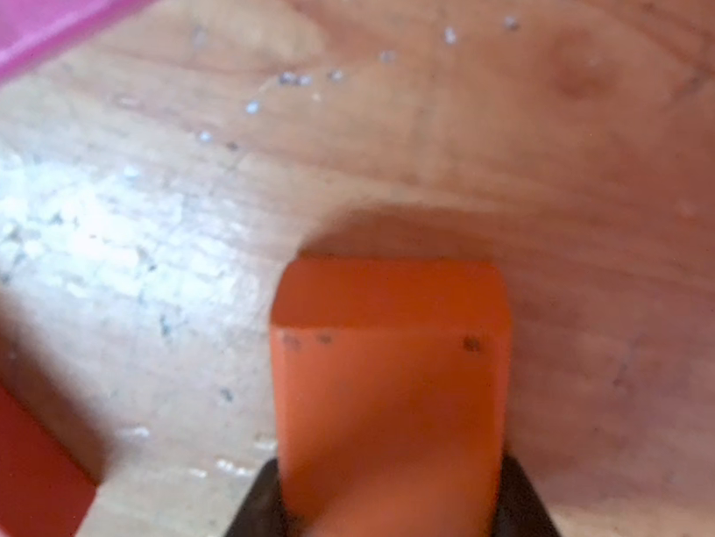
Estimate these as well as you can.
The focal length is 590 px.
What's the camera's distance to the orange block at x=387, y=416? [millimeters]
Estimated at 80 millimeters.
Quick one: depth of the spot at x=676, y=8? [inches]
It's 2.5 inches away.
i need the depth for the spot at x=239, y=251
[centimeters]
It's about 8.7 centimeters away.
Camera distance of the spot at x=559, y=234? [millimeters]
Roughly 80 millimeters from the viewpoint.
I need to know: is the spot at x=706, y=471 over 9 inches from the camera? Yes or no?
No
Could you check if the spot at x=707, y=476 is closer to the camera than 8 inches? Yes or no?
Yes
